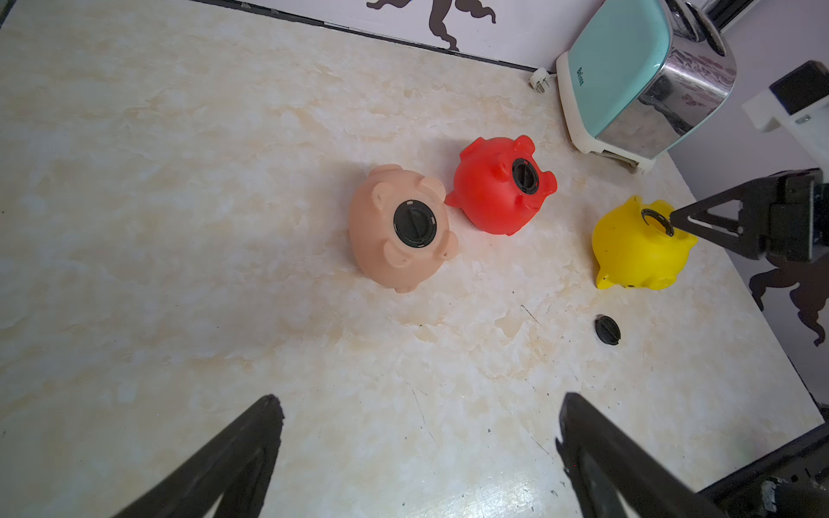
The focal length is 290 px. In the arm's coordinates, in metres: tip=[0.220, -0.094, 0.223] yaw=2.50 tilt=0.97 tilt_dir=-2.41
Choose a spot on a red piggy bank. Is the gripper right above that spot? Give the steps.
Red piggy bank: pixel (502, 186)
Where the gripper would land: (356, 408)
Error right in the picture: about 0.135 m
Error up in the picture: about 0.211 m
Picture right, in the arm's axes = (cos(yaw), sin(yaw)) = (cos(2.50), sin(2.50)) = (-0.801, 0.598)
Picture up, in the arm's axes = (-sin(yaw), cos(yaw)) = (-0.598, -0.801)
Move = error right * picture right + error up * picture up = 0.135 * (-0.801, 0.598) + 0.211 * (-0.598, -0.801) = (-0.234, -0.088) m
Goal = tip + move = (0.220, -0.094) + (-0.234, -0.088) = (-0.014, -0.182) m
Length of the move = sqrt((-0.234)^2 + (-0.088)^2) = 0.250 m
Lined up (within 0.02 m)? 0.250 >= 0.02, so no
